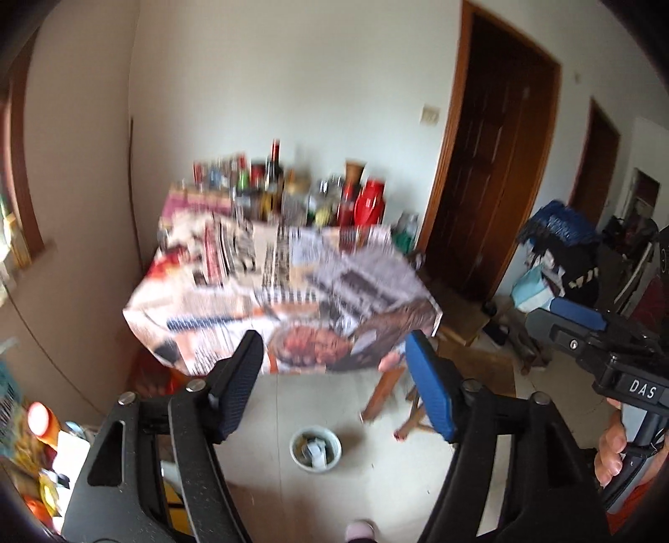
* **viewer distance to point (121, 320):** 876mm
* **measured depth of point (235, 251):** 726mm
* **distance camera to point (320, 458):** 754mm
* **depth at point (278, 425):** 953mm
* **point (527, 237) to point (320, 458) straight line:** 1722mm
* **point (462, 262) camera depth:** 2038mm
